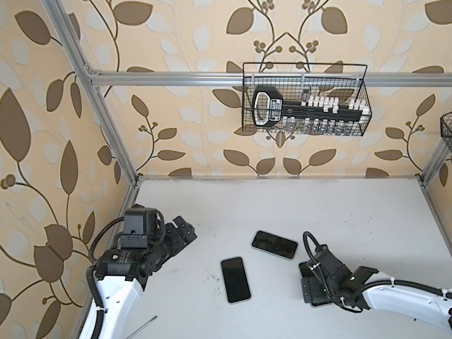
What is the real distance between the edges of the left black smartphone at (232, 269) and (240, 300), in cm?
9.7
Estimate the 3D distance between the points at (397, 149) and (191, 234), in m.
0.848
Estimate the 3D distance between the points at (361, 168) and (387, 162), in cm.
9.8
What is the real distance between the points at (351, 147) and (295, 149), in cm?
20.8
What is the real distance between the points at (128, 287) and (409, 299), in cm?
46.9
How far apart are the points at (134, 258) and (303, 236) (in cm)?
37.8
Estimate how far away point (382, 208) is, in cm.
112.9
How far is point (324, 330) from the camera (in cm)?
86.8
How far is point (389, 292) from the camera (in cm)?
57.0
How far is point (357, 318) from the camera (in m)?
0.873
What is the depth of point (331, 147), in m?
1.169
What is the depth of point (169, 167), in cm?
123.6
